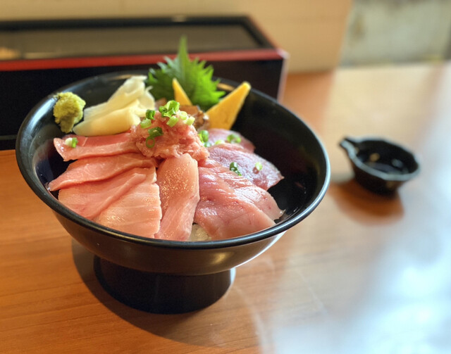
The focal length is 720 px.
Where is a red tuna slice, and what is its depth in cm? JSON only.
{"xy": [99, 168], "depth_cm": 42.5}
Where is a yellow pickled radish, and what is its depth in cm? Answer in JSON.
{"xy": [228, 108], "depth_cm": 48.7}
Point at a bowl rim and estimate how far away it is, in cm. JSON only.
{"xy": [159, 241], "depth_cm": 35.7}
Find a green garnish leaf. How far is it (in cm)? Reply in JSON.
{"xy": [185, 78], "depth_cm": 50.6}
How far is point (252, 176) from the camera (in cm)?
44.5
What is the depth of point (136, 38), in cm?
60.1
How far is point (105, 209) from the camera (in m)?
0.399
